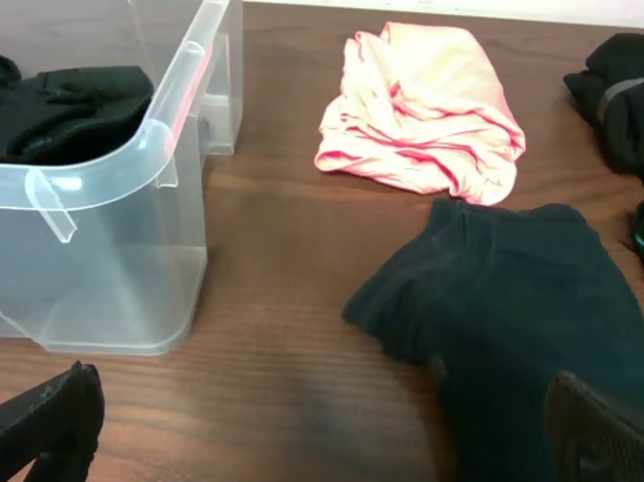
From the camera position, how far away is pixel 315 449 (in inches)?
8.13

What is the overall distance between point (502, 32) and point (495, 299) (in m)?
0.412

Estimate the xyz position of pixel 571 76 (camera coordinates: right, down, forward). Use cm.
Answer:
(23.3, -15.3, 41.3)

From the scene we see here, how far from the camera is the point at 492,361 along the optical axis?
204mm

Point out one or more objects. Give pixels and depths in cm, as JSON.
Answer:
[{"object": "dark navy garment", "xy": [534, 327], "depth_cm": 21.5}]

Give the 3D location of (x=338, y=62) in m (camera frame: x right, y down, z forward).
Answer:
(0.017, -0.180, 0.451)

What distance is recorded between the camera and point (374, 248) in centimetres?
28.8

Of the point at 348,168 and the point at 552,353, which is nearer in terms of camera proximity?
the point at 552,353

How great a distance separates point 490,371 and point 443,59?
28.5 centimetres

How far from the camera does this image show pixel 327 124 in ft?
1.121

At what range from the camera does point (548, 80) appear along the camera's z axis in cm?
44.2

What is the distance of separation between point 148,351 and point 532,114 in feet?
1.206

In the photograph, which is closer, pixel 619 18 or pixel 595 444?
pixel 595 444

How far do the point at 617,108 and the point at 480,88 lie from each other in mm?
102

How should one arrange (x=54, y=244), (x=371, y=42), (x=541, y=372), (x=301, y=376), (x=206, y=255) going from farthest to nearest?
1. (x=371, y=42)
2. (x=206, y=255)
3. (x=301, y=376)
4. (x=541, y=372)
5. (x=54, y=244)

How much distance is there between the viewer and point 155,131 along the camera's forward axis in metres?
0.139

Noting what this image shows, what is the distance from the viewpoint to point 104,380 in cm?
22.4

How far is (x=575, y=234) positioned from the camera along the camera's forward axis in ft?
0.850
